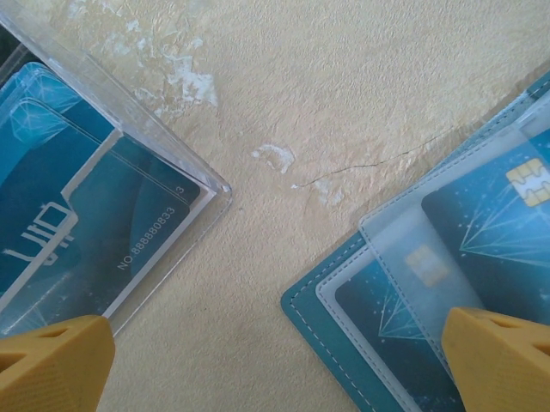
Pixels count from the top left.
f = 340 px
What vertical jog, in the gripper frame, puts the fingertips in line with the card at <490, 216>, in m? Positive means up.
=> 0.028
The gripper needs to line up with the card at <490, 216>; what side-to-side move does that take, in m? Count right as positive.
=> 0.060
how far forward must the claw go to be level with the card at <490, 216>
Give it in m.
=> 0.013
